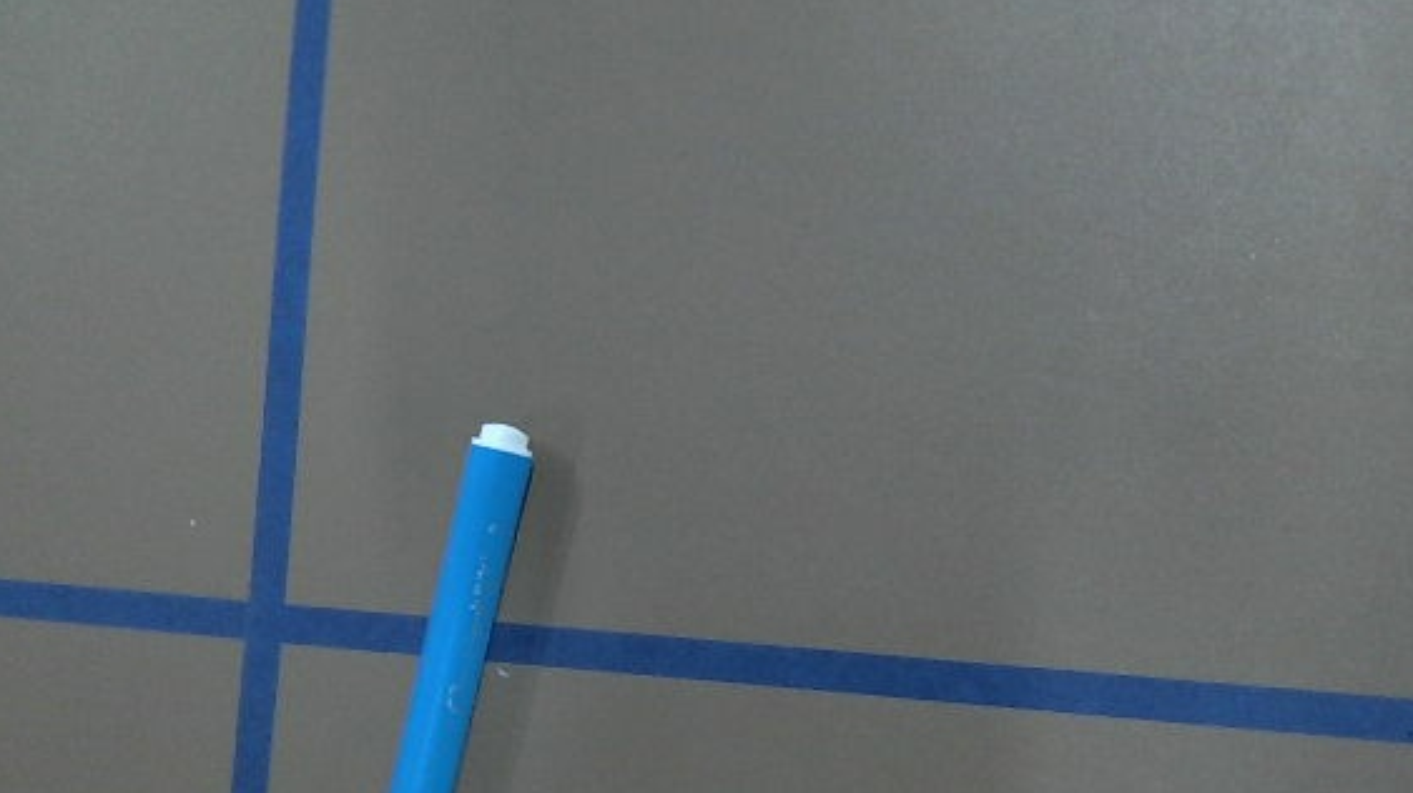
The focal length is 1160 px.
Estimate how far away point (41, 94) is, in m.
0.314
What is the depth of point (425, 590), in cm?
29.3
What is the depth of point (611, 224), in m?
0.291
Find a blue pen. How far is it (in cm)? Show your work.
Location: (445, 688)
Endpoints: (411, 690), (475, 705)
Span in pixels = sqrt((475 - 411)^2 + (705 - 690)^2) = 66 px
Actual span ≈ 1.5 cm
Distance = focal length * actual span / span in pixels = 1160 * 1.5 / 66 = 26.4 cm
